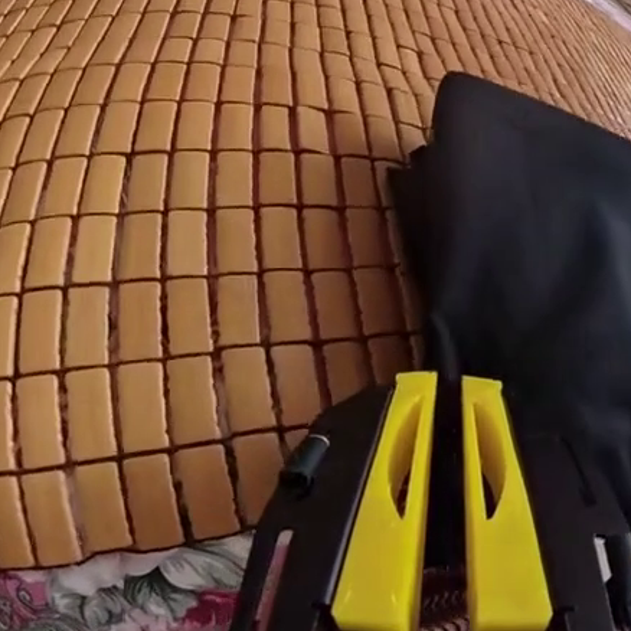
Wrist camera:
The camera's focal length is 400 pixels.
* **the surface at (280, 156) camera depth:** 0.28 metres
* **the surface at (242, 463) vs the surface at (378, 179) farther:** the surface at (378, 179)
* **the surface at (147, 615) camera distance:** 0.18 metres
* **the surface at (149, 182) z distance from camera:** 0.25 metres
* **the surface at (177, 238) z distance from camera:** 0.24 metres
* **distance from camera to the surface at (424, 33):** 0.40 metres
